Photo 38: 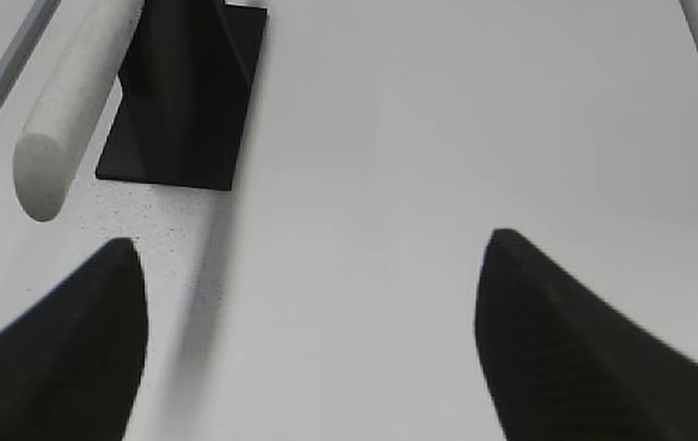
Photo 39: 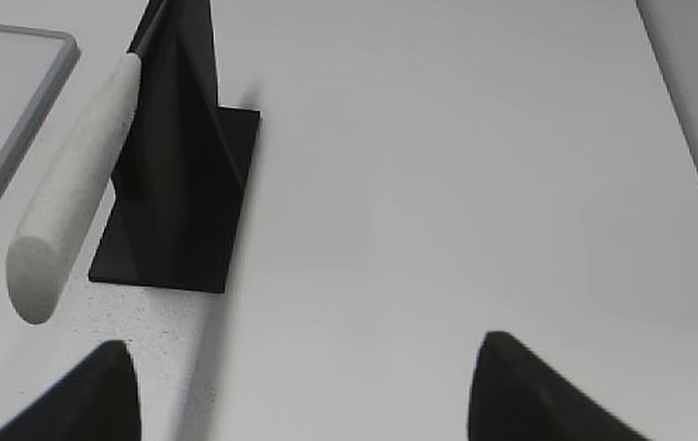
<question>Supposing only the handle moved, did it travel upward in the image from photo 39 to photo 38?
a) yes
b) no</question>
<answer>a</answer>
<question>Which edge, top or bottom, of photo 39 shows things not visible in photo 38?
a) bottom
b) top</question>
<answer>b</answer>
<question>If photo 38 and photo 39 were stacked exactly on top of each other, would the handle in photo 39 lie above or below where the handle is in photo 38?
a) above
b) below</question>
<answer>b</answer>
